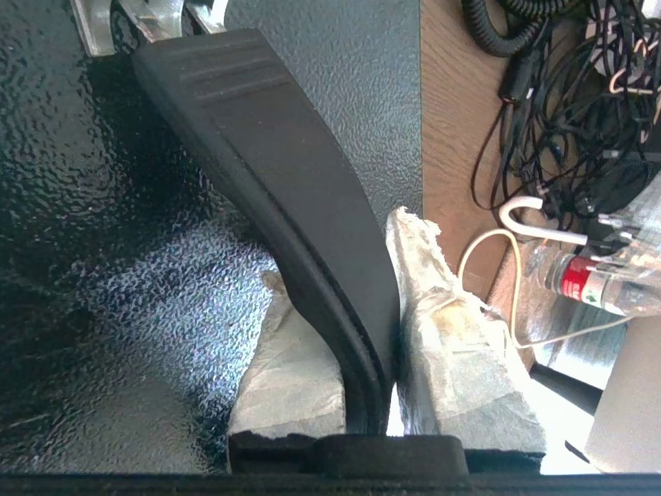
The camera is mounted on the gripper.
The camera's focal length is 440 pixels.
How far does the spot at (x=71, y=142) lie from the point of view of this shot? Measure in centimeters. 14.8 cm.
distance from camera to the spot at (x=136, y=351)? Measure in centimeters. 18.8 cm.
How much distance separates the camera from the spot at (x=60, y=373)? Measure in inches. 6.7 in.
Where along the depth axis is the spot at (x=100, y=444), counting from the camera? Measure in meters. 0.191 m.
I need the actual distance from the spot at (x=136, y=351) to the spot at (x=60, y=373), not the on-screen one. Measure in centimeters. 2.9 cm.
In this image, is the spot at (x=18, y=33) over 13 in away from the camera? No.
